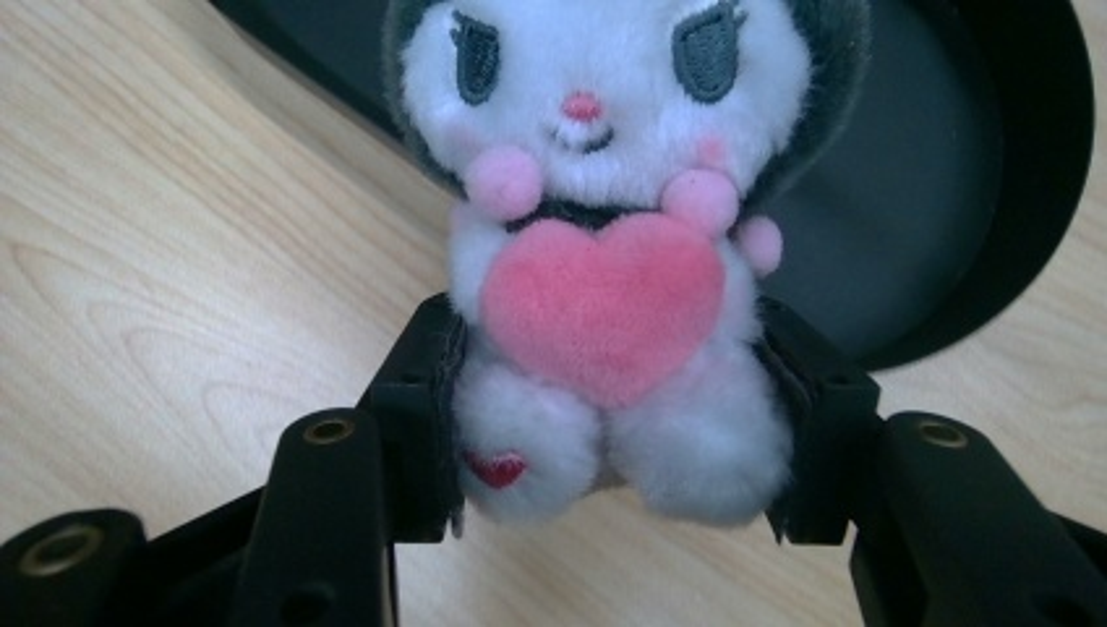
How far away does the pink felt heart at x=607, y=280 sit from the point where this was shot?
60 millimetres
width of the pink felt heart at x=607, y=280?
27 millimetres
